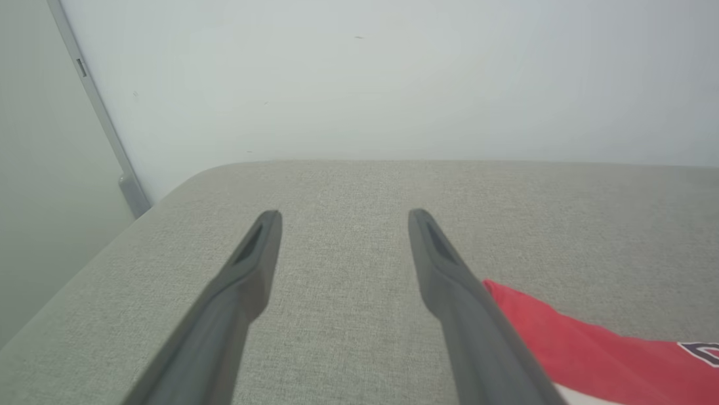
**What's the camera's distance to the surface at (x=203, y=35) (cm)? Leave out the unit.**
62.6

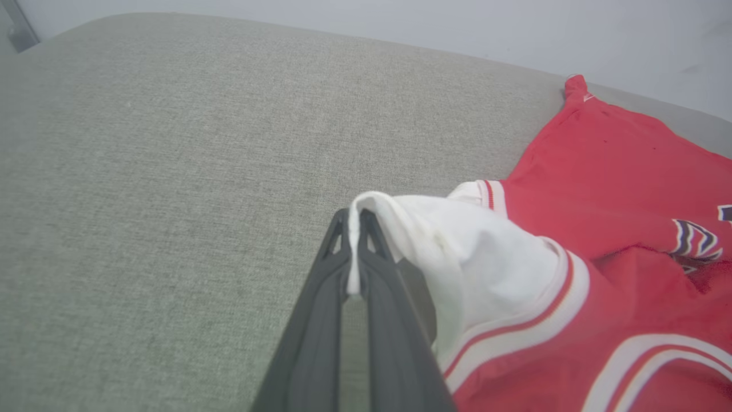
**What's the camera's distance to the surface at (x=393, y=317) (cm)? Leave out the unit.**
6.3

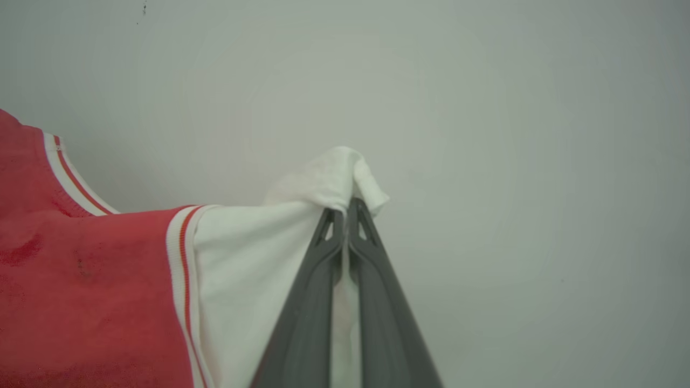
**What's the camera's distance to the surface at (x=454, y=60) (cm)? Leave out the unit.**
25.8

